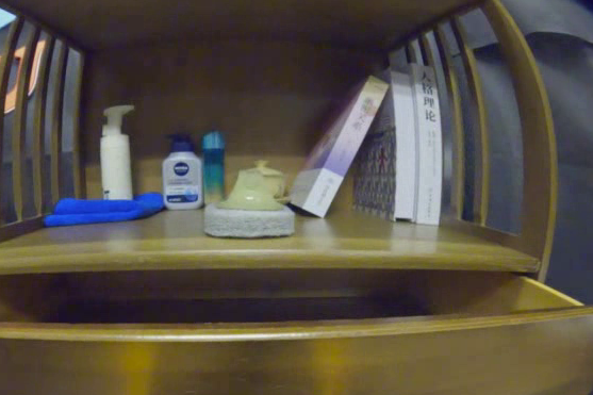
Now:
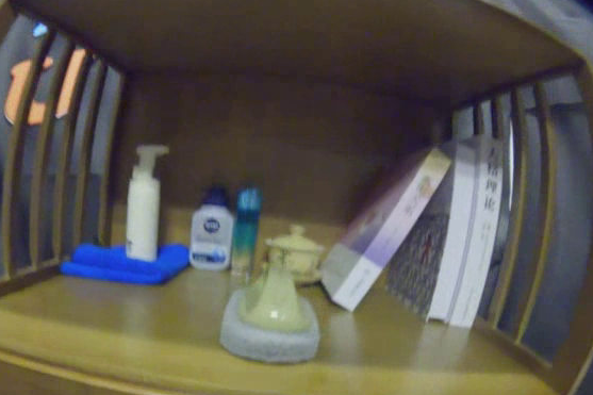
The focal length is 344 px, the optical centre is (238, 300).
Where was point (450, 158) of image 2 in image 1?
[387, 82]
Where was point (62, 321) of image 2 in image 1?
[57, 243]
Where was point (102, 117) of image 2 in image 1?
[68, 92]
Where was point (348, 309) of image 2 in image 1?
[319, 215]
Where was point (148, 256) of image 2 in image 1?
[125, 197]
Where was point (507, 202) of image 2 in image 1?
[446, 114]
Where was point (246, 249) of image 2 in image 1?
[216, 186]
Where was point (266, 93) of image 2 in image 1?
[215, 53]
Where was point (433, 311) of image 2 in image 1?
[399, 211]
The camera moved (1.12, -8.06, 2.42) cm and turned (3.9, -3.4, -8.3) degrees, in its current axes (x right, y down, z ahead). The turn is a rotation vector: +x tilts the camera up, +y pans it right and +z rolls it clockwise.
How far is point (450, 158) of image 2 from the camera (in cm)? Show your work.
In image 1: (387, 82)
Lens distortion: too large to triangulate
Depth by eye ≈ 30.5 cm
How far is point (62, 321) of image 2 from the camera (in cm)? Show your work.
In image 1: (57, 243)
Lens distortion: too large to triangulate
Depth by eye ≈ 26.0 cm
